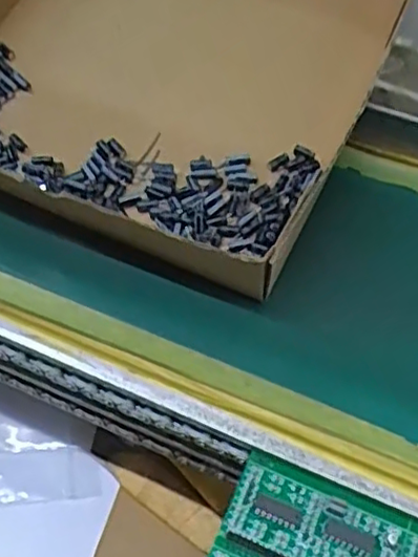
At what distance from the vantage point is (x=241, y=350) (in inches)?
12.34

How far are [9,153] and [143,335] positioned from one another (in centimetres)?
13.9

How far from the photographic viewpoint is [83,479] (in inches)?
14.88

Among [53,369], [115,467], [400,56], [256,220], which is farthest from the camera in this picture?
[400,56]

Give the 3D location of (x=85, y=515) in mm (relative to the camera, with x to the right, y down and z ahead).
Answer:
(-68, 131, 367)

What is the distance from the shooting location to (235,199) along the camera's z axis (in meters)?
0.348

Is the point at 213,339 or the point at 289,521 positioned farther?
the point at 213,339

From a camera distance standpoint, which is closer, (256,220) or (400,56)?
(256,220)

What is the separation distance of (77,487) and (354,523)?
0.169 m

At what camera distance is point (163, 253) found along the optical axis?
315 millimetres

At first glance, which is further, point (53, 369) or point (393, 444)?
point (53, 369)

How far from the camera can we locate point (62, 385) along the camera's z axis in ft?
1.028

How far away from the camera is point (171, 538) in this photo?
0.359m

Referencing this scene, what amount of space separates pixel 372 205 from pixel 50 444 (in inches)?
9.01

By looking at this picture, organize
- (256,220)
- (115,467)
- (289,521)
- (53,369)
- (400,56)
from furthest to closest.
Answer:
1. (400,56)
2. (115,467)
3. (256,220)
4. (53,369)
5. (289,521)

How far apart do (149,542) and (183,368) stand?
0.401ft

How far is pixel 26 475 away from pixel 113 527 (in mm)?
58

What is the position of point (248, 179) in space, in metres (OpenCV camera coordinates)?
(0.020, -0.051, 0.353)

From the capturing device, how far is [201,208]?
13.55 inches

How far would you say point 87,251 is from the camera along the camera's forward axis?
332mm

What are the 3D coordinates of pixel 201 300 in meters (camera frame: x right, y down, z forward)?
(-0.004, 0.011, 0.322)

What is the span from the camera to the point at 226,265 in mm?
301

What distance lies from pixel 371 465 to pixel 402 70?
12.25 inches
